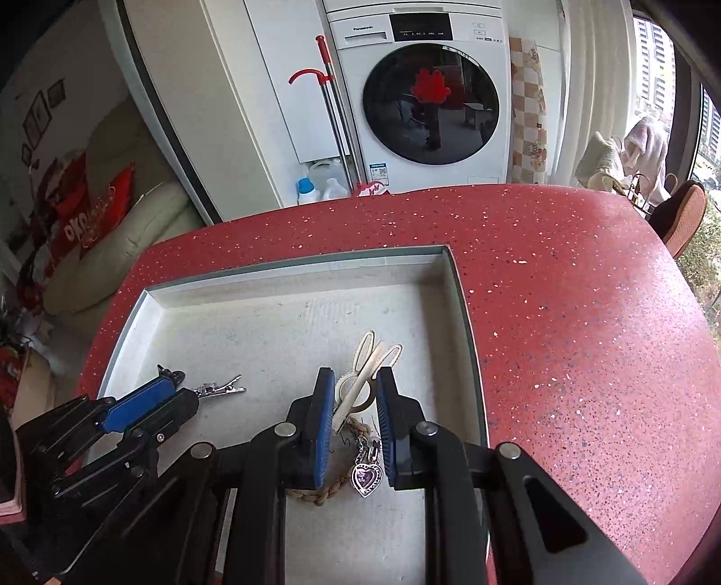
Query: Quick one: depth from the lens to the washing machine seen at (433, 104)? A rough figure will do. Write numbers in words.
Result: seventy-five centimetres
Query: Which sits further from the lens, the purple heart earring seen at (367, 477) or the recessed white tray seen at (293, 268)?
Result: the recessed white tray
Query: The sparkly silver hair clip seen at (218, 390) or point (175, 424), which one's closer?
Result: point (175, 424)
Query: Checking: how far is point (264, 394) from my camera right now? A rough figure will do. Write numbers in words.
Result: seventeen centimetres
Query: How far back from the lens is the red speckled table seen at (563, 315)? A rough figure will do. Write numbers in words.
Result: sixteen centimetres
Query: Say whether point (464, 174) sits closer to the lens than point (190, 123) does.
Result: no
